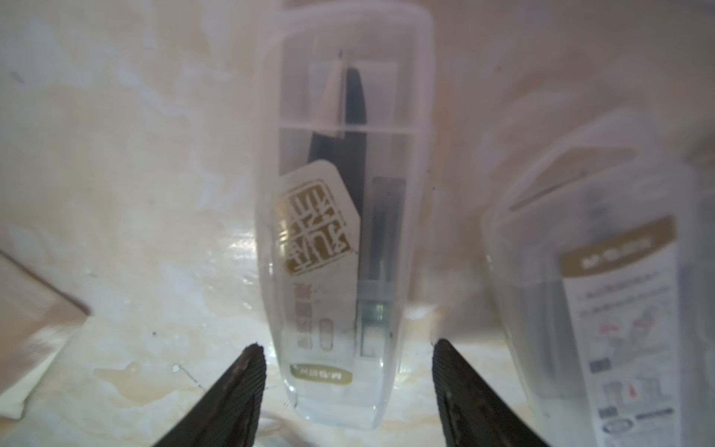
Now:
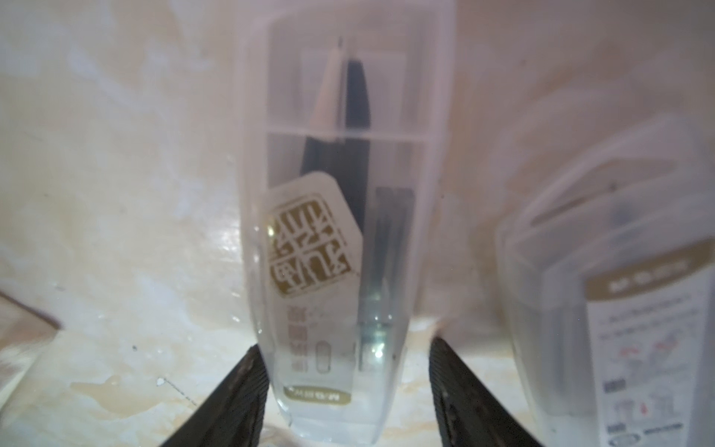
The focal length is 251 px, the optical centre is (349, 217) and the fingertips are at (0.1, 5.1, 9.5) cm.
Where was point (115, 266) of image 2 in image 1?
[142, 255]
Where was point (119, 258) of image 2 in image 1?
[147, 247]
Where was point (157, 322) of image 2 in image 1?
[176, 308]
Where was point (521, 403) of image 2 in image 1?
[520, 395]
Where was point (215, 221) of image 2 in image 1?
[232, 213]
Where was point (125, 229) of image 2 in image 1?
[153, 220]
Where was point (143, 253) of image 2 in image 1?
[168, 242]
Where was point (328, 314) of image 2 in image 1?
[330, 291]
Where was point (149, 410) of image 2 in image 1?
[164, 398]
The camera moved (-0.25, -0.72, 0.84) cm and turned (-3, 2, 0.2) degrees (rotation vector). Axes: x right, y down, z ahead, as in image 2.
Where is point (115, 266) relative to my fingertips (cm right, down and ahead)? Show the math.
Match in image 1: (142, 255)
Lens distortion: small
Corrected for the turn = (142, 255) rotated by (3, -2, -0.2) degrees = (128, 243)
Parallax in y = 243 - 266 = -23 px
Pixels from centre = 243 - 217 = 26 px
Depth = (focal length × move down - pixels from centre × move ahead) / parallax = (251 × (-0.72) - 26 × 0.84) / (-23) = (-180.72 - 21.84) / (-23) = -202.56 / (-23) = 8.8 cm
Right of the camera = (x - centre x) × depth / focal length = (115 - 349) × 8.8 / 251 = -8.2 cm
Down from the camera = (y - centre y) × depth / focal length = (266 - 217) × 8.8 / 251 = 1.7 cm
Offset = (right, down, depth) - fingertips = (-8.2, 1.7, 8.8) - (0.1, 5.1, 9.5) = (-8.3, -3.4, -0.7) cm
If I closed now, would that point be between the fingertips? no
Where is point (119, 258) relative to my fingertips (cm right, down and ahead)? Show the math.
Match in image 1: (147, 247)
Lens distortion: small
Corrected for the turn = (147, 247) rotated by (3, -2, -0.2) degrees = (133, 235)
Parallax in y = 235 - 258 = -23 px
Pixels from centre = 235 - 217 = 18 px
Depth = (focal length × move down - pixels from centre × move ahead) / parallax = (251 × (-0.72) - 18 × 0.84) / (-23) = (-180.72 - 15.12) / (-23) = -195.84 / (-23) = 8.5 cm
Right of the camera = (x - centre x) × depth / focal length = (119 - 349) × 8.5 / 251 = -7.8 cm
Down from the camera = (y - centre y) × depth / focal length = (258 - 217) × 8.5 / 251 = 1.4 cm
Offset = (right, down, depth) - fingertips = (-7.8, 1.4, 8.5) - (0.1, 5.1, 9.5) = (-7.9, -3.7, -1.0) cm
If I closed now, would that point be between the fingertips? no
